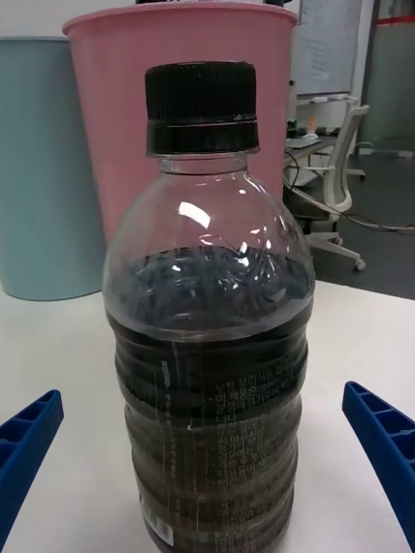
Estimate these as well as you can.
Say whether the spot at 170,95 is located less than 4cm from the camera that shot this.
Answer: no
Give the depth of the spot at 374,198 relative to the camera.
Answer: 380.3cm
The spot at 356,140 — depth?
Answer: 630.1cm
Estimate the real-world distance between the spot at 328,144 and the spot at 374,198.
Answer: 177.7cm
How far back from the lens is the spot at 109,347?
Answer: 29.9cm
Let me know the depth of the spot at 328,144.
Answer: 229.2cm
